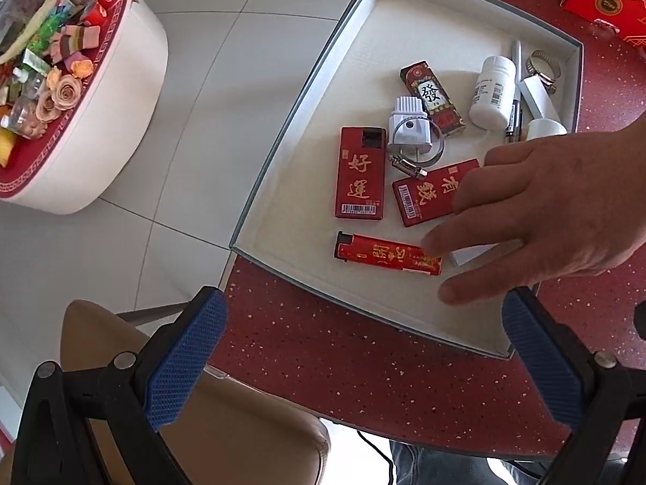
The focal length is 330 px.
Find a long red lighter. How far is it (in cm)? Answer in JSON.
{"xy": [386, 254], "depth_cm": 23.1}
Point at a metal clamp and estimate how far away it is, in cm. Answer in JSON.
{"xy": [544, 67], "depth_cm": 27.2}
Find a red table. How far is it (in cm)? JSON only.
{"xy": [373, 366], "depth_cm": 22.9}
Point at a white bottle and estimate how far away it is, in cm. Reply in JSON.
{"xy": [493, 92], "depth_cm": 22.9}
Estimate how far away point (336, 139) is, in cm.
26.0
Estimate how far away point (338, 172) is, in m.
0.24
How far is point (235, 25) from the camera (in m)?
0.94
